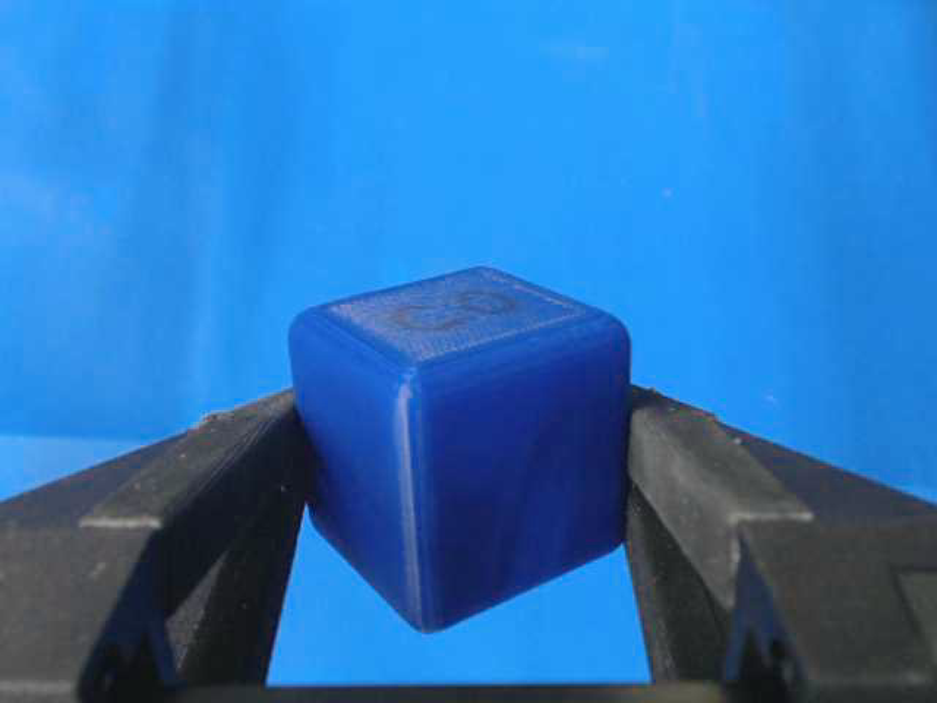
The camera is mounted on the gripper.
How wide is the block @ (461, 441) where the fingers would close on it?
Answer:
roughly 4 centimeters
